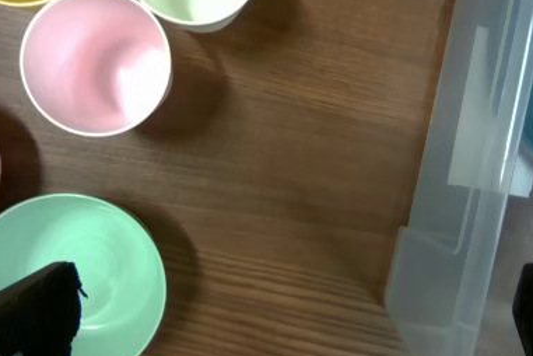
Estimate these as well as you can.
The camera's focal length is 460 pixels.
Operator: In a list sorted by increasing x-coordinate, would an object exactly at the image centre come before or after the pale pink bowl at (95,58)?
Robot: after
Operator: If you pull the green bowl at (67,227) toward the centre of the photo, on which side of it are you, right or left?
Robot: right
